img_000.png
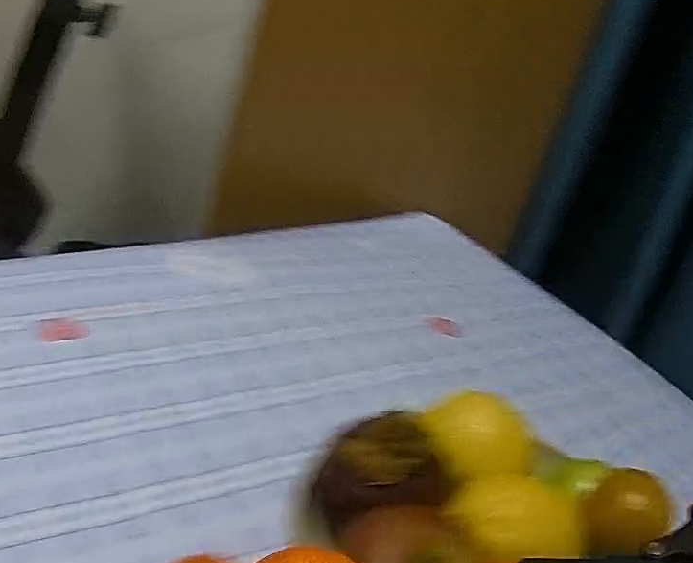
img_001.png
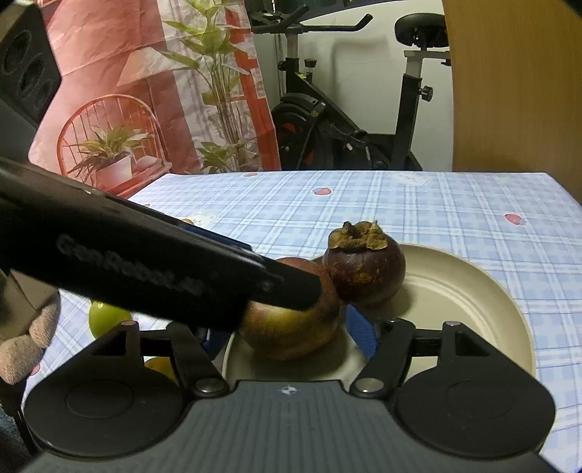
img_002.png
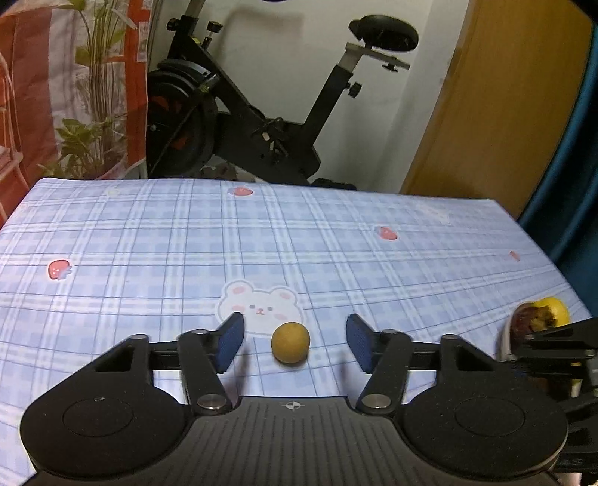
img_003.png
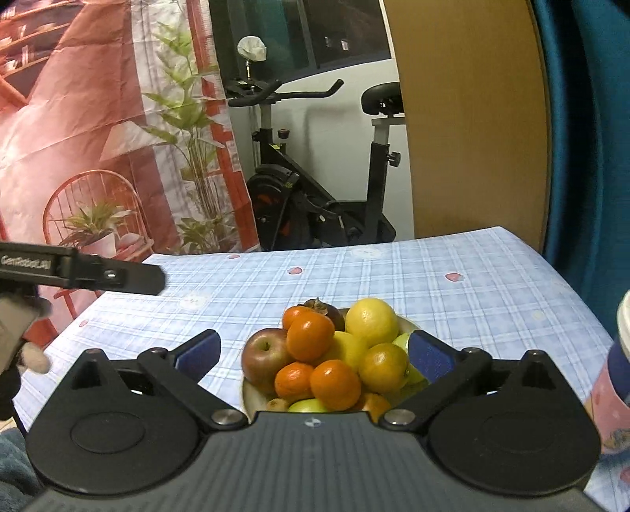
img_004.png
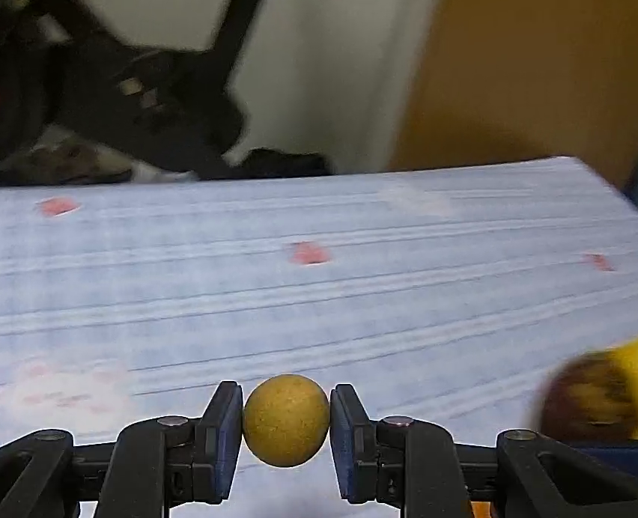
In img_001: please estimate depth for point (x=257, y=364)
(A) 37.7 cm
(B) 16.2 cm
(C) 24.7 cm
(B) 16.2 cm
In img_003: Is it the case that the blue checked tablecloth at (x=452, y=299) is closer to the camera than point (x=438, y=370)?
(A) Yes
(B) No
(B) No
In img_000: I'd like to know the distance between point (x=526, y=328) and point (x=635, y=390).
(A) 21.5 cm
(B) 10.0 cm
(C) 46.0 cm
(B) 10.0 cm
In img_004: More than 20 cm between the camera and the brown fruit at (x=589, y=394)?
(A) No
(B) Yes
(B) Yes
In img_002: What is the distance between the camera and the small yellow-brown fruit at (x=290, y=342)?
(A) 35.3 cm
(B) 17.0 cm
(B) 17.0 cm
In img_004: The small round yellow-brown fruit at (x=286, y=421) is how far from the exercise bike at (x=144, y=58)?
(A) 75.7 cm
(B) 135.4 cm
(A) 75.7 cm
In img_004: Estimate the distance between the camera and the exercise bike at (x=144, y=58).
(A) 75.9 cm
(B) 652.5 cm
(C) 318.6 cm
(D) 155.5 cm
(A) 75.9 cm
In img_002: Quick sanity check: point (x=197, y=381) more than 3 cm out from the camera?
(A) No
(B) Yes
(B) Yes
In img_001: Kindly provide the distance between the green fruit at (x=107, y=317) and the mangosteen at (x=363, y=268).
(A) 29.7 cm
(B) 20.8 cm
(B) 20.8 cm
